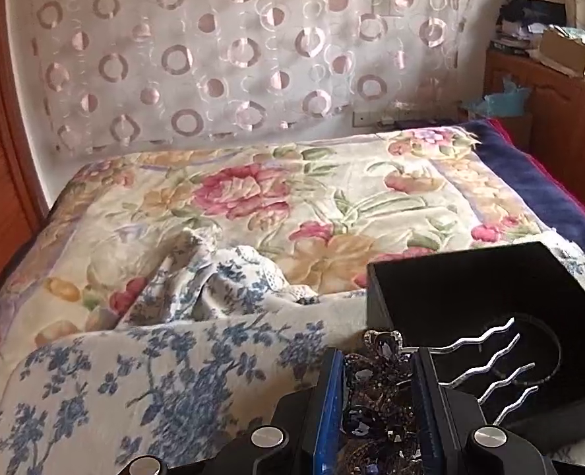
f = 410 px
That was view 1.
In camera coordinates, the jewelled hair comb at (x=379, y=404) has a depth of 11.8 cm.
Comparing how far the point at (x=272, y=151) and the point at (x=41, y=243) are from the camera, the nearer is the point at (x=41, y=243).
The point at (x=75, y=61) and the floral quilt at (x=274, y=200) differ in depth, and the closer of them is the floral quilt at (x=274, y=200).
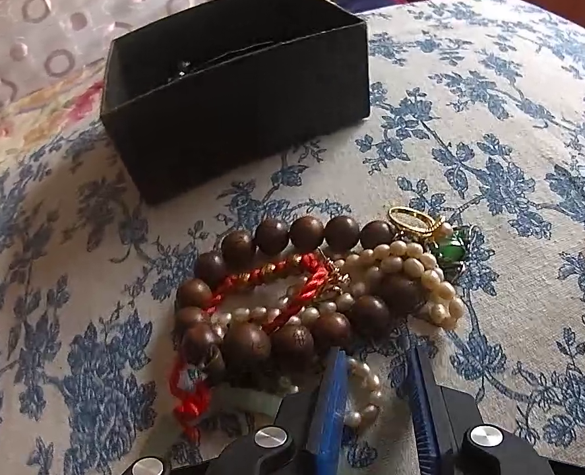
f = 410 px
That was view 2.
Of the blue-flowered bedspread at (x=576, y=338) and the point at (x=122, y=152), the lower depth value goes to the blue-flowered bedspread at (x=576, y=338).
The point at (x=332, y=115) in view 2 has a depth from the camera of 20.1 cm.
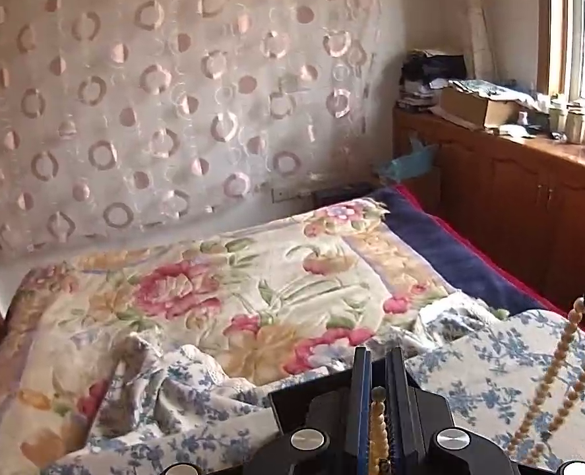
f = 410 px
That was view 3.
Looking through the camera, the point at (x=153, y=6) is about 163.8 cm away.
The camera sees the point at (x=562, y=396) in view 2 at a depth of 10.3 cm.
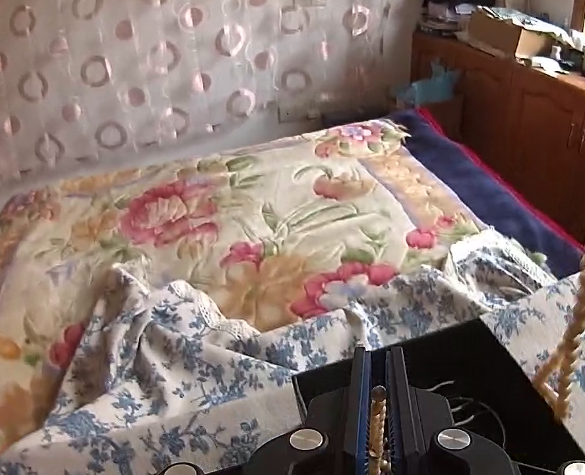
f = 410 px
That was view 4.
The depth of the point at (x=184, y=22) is 160.7 cm.
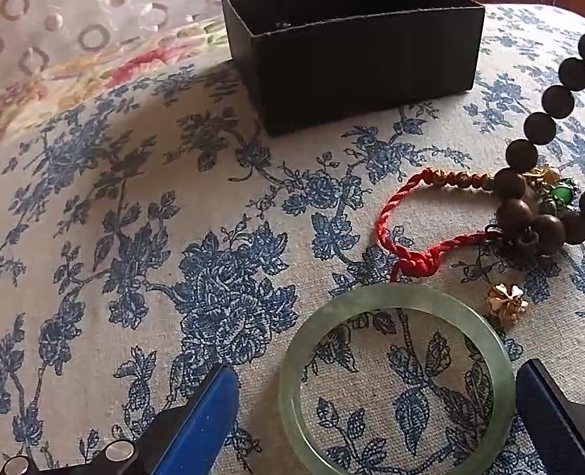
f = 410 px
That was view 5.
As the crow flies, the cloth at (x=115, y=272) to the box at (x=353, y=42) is 14.9 cm.
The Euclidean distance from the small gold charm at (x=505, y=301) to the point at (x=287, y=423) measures 8.2 cm.
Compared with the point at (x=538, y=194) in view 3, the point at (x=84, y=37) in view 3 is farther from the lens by 22.1 cm.
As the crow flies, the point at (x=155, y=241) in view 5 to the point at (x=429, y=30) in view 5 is 16.6 cm.
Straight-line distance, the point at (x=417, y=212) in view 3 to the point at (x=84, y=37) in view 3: 171.8 cm.
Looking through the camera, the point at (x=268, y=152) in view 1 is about 128.1 cm away.
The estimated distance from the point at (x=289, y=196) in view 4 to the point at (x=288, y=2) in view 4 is 117.6 cm.
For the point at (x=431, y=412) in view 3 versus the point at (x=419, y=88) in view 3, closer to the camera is the point at (x=431, y=412) in view 3.
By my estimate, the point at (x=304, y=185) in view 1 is 108.7 cm from the camera.
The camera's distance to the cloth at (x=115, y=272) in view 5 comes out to 16.4 cm.
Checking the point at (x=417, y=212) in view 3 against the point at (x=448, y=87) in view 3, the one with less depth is the point at (x=417, y=212) in view 3.
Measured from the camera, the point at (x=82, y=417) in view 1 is 23.1 cm away.
